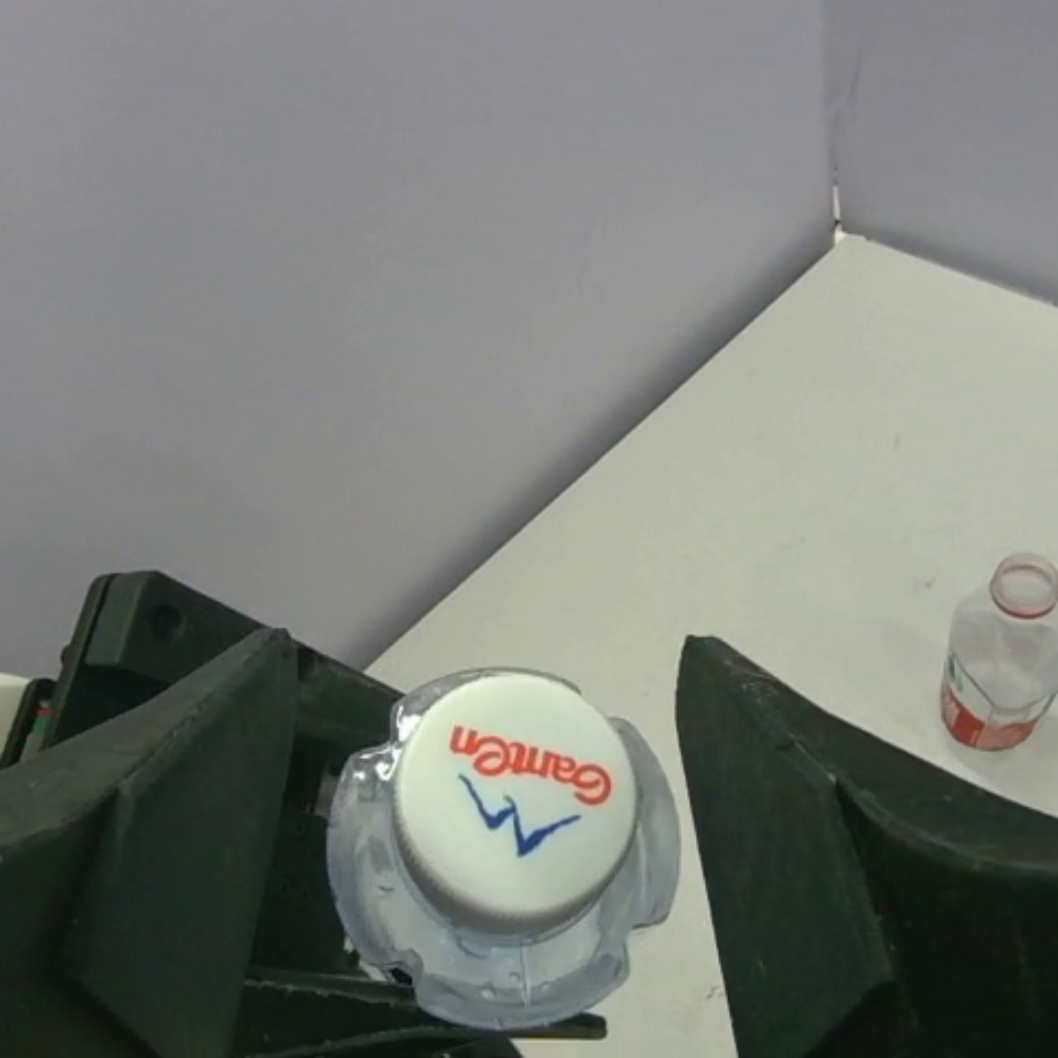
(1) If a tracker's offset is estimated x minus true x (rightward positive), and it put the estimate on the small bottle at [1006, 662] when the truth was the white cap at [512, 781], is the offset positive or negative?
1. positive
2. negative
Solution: 1.
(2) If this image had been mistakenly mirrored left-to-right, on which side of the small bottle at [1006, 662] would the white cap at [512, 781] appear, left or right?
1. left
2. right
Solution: 2.
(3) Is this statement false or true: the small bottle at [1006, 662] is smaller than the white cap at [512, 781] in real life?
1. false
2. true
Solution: 1.
